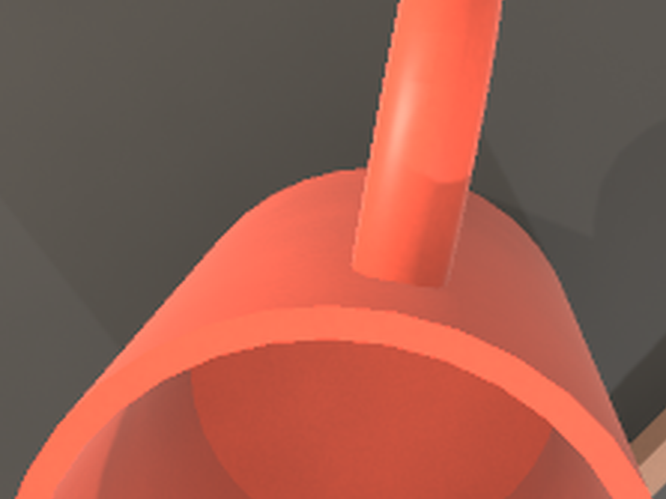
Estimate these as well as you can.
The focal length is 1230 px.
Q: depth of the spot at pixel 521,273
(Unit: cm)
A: I'd say 15.1 centimetres.
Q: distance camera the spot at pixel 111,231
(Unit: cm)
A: 19.9 centimetres, roughly.
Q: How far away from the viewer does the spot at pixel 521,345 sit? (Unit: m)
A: 0.113 metres from the camera.
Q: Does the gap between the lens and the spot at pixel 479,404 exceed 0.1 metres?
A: Yep
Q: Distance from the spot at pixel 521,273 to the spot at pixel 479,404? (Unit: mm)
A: Roughly 50 millimetres.
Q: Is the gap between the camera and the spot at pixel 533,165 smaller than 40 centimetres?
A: Yep
